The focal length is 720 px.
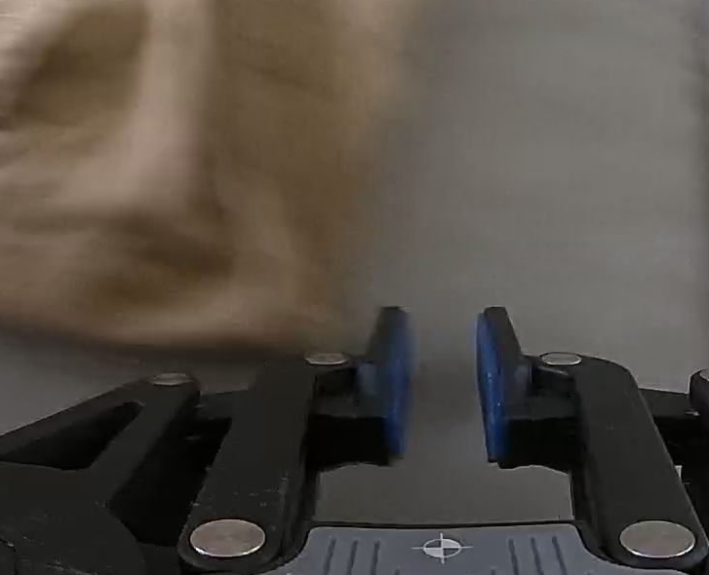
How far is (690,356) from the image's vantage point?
0.660ft

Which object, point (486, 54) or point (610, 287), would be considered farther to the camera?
point (486, 54)

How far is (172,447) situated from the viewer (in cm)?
8.3

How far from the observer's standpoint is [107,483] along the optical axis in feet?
0.23

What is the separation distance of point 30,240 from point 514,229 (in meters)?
0.14

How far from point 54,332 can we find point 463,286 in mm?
114

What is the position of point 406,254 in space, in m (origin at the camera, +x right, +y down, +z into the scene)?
(0.015, -0.009, 0.212)

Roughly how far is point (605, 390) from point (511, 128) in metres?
0.16

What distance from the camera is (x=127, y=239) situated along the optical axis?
0.581 feet

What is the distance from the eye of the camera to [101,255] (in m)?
0.18

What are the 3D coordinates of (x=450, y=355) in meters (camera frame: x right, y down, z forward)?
(0.025, 0.018, 0.197)

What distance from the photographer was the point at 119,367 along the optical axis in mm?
186

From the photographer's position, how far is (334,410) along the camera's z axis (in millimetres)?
92

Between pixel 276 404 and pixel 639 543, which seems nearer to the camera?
pixel 639 543

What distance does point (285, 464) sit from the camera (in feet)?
0.25

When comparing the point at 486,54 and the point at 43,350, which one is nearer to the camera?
the point at 43,350

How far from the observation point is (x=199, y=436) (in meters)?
0.09

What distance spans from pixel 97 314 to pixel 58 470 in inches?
4.47

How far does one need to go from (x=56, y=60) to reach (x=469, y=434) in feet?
0.49

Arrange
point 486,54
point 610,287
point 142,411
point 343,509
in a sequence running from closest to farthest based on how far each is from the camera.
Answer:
point 142,411
point 343,509
point 610,287
point 486,54

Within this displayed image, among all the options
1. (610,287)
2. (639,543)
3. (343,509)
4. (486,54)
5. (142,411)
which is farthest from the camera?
(486,54)

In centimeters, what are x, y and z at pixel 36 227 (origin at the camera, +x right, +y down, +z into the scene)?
(-8.1, -1.3, 17.6)
